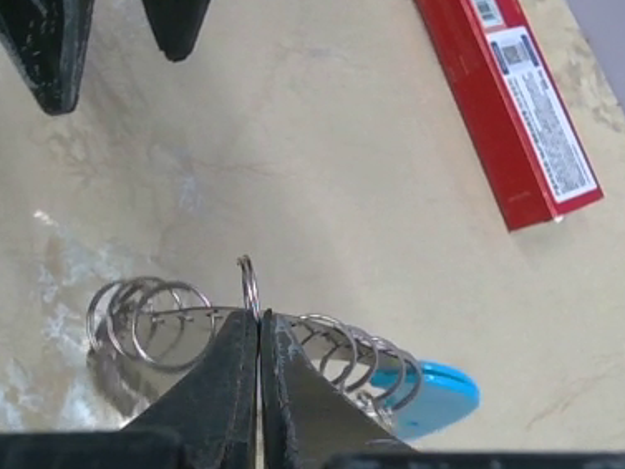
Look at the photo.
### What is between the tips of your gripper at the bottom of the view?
A thin metal ring

### The spot at pixel column 471, row 87 is how far from the camera, in millimeters? Answer in JSON.
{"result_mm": 452}

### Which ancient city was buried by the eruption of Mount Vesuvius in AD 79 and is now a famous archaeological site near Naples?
The city was Pompeii.

### Which one is farther, camera-wise: the spot at pixel column 111, row 289 or the spot at pixel column 397, row 174? Answer in JSON.
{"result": "spot at pixel column 397, row 174"}

### Would you say the spot at pixel column 481, row 30 lies more than 300 mm from where the camera is? Answer in JSON.
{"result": true}

### Depth-wise, which is further back, the red rectangular box seen at column 506, row 88 or the spot at pixel column 277, row 390? Answer in JSON.
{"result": "red rectangular box seen at column 506, row 88"}

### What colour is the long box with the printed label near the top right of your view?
Red

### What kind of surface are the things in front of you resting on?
They are on a beige, marbled-looking flat surface.

